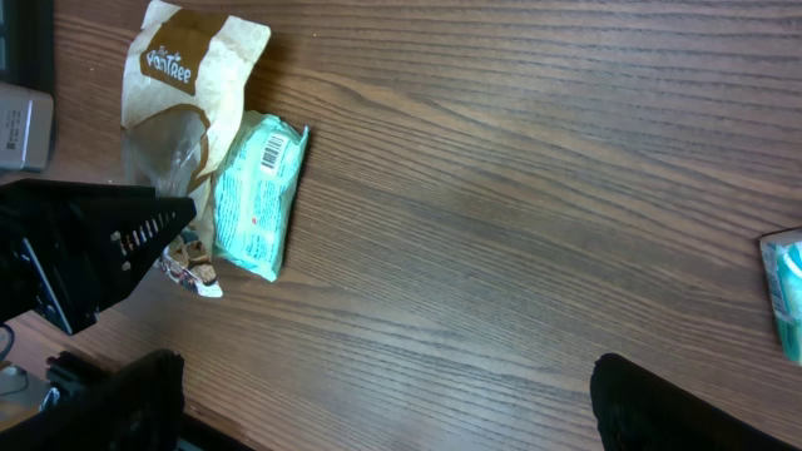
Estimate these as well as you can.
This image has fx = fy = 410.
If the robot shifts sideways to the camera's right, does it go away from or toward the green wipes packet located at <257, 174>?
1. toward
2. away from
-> 2
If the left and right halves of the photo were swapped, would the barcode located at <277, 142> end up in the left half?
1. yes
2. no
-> 2
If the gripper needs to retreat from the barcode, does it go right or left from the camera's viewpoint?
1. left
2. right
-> 2
